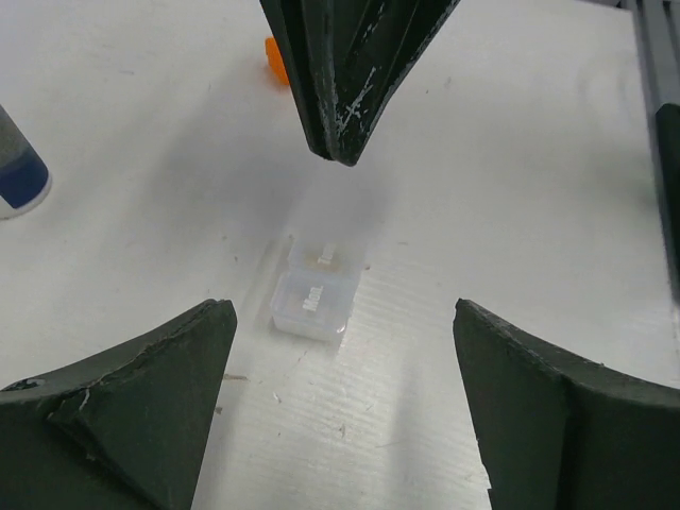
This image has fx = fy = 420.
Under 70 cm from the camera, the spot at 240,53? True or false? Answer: True.
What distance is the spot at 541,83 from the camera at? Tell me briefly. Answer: Roughly 36.1 cm from the viewpoint.
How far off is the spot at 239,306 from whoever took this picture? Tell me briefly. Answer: Depth: 23.1 cm.
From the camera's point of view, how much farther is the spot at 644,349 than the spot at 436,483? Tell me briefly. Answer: About 4.4 cm further away.
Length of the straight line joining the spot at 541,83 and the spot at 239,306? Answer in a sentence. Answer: My estimate is 32.0 cm.
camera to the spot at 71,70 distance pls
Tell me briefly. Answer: About 32.5 cm.
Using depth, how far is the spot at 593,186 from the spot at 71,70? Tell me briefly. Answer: About 40.8 cm, straight-line.
